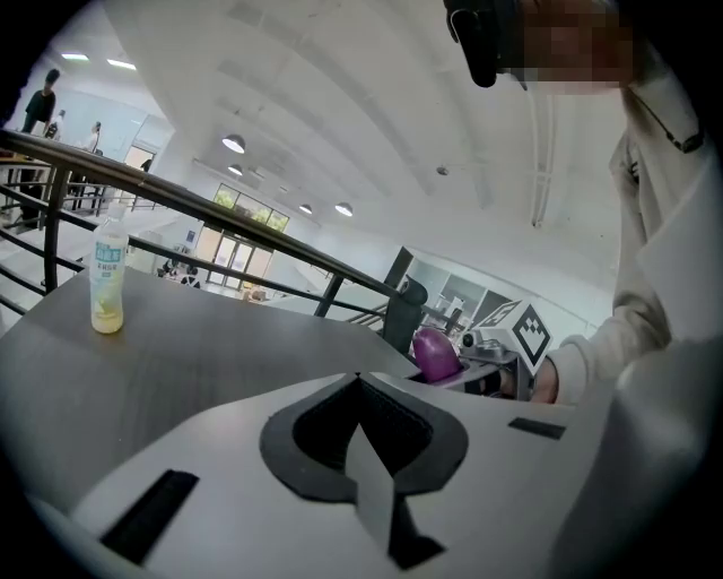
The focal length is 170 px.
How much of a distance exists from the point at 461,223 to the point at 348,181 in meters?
3.65

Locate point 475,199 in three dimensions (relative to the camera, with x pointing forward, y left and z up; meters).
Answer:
(3.067, -2.606, 1.949)

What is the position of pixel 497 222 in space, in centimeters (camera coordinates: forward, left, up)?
(283.4, -294.3, 137.4)

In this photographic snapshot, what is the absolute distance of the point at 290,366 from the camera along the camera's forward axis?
383mm

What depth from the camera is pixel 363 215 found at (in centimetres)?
573.9

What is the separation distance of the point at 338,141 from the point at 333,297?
4.43 metres

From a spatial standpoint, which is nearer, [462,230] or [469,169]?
[469,169]

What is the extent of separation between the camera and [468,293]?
4.53 meters

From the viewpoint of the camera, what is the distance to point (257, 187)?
562.3 centimetres

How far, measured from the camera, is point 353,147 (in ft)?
11.52

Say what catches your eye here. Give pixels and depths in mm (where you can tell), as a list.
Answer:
- bottle (106, 276)
- eggplant (433, 352): 181 mm

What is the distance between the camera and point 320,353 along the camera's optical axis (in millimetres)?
506

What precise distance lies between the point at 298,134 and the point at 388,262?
436.5 centimetres

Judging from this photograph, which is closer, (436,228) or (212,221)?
(212,221)

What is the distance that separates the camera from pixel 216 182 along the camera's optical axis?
4934 mm

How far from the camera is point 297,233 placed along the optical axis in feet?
24.01

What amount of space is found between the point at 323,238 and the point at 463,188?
18.634 feet

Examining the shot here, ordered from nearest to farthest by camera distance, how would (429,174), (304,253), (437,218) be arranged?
(304,253) < (429,174) < (437,218)
